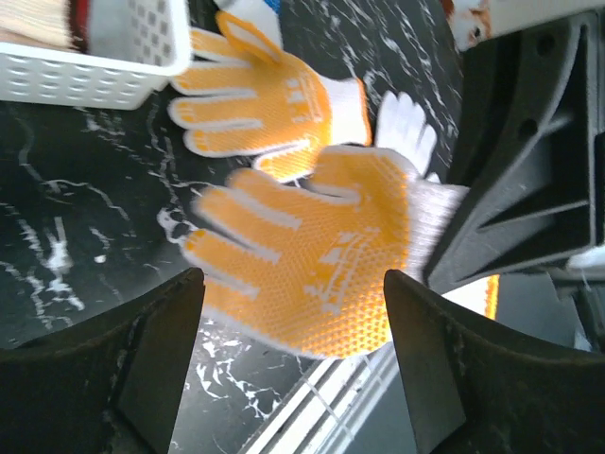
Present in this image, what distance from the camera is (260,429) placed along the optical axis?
1.064 feet

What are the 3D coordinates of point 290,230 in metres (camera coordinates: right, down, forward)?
(-0.002, 0.000, 0.185)

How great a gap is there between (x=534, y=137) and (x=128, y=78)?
22.0 centimetres

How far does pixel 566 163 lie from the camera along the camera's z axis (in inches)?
6.37

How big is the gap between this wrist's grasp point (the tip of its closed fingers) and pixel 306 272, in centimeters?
2.6

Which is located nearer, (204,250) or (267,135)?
(204,250)

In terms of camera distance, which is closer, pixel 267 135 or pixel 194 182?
pixel 194 182

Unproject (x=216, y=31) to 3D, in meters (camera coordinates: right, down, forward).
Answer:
(-0.072, -0.181, 0.335)

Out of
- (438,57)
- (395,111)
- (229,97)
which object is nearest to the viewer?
(229,97)

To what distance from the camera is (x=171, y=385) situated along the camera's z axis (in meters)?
0.112

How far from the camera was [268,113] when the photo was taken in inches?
13.89

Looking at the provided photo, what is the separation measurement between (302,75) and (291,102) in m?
0.035

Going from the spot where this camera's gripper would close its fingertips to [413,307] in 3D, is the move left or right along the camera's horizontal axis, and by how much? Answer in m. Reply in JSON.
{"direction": "right", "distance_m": 0.037}

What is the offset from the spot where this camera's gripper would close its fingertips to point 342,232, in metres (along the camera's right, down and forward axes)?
(0.023, -0.018, 0.028)

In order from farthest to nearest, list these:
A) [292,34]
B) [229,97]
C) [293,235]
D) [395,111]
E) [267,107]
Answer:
1. [395,111]
2. [292,34]
3. [267,107]
4. [229,97]
5. [293,235]

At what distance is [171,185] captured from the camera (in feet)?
0.982

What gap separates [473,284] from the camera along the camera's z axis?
17.8cm

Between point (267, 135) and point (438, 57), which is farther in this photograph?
point (438, 57)

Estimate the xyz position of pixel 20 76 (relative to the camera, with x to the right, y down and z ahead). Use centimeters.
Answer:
(-15.4, -8.6, 20.5)

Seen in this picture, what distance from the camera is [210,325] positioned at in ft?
1.006

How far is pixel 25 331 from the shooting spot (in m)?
0.233

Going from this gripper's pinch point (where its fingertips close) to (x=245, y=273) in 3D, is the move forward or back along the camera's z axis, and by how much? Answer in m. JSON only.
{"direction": "forward", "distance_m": 0.033}

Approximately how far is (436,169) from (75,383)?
534 mm

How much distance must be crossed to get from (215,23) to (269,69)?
0.207 ft

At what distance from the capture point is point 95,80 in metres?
0.222

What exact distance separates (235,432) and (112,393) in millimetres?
270

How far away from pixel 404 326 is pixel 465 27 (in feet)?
2.306
